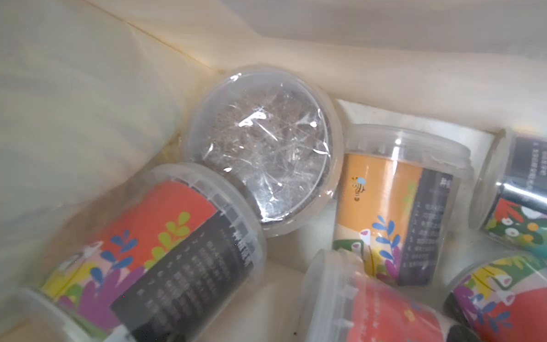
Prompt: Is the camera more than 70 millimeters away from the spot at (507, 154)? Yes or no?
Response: yes

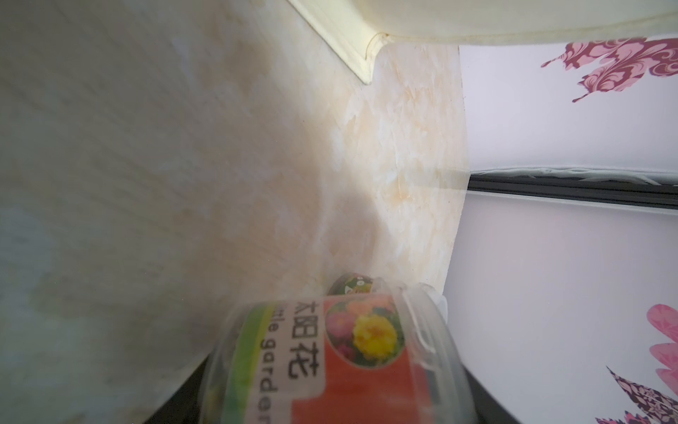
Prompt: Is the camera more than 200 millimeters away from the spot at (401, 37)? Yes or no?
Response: no

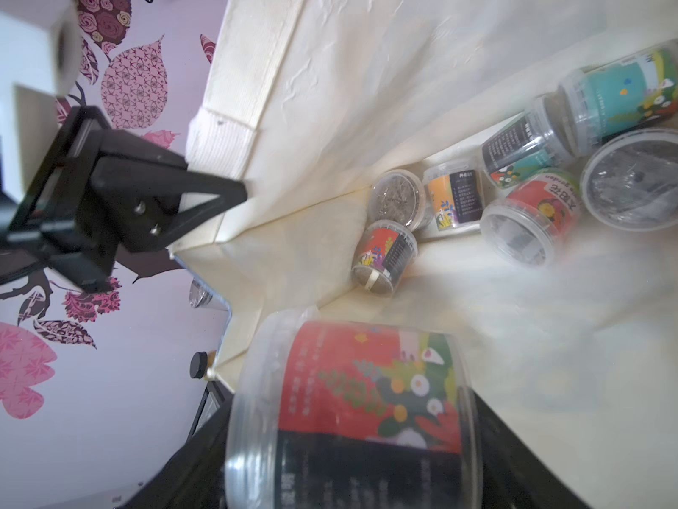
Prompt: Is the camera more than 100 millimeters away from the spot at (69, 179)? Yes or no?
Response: yes

